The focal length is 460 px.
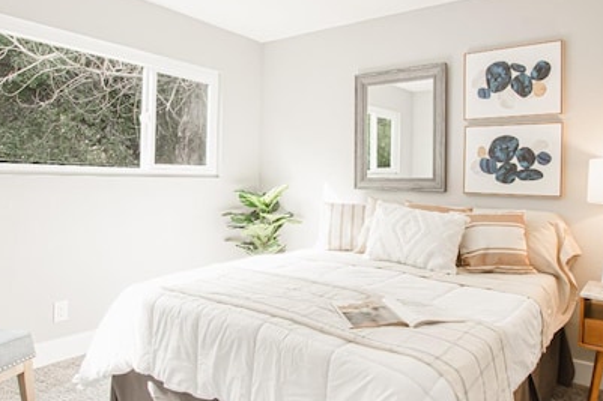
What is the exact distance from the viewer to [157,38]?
3559 millimetres

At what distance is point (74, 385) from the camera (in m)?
2.73

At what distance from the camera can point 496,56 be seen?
2.99 m

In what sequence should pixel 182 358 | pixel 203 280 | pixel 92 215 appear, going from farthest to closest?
1. pixel 92 215
2. pixel 203 280
3. pixel 182 358

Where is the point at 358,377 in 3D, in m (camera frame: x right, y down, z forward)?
(0.17, 0.52, 1.34)

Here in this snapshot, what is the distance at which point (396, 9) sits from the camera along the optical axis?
3413mm

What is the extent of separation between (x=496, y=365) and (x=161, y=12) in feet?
11.0

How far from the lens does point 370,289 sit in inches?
85.4

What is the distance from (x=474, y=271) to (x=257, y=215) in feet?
6.91

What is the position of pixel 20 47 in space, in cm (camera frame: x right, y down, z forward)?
(-175, -97, 298)

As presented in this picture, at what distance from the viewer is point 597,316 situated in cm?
228

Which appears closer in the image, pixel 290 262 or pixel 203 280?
pixel 203 280

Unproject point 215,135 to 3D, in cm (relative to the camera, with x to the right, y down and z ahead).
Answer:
(-74, -58, 407)

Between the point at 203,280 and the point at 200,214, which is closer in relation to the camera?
the point at 203,280

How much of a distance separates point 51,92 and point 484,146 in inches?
117

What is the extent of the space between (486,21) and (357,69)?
1096 millimetres

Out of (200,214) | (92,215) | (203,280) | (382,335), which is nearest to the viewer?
(382,335)

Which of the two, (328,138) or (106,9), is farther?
(328,138)

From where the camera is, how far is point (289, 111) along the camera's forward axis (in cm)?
423

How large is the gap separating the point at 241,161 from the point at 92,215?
144 centimetres

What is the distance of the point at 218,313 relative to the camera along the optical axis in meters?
1.79

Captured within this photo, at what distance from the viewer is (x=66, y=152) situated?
126 inches

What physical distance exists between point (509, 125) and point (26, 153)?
313cm
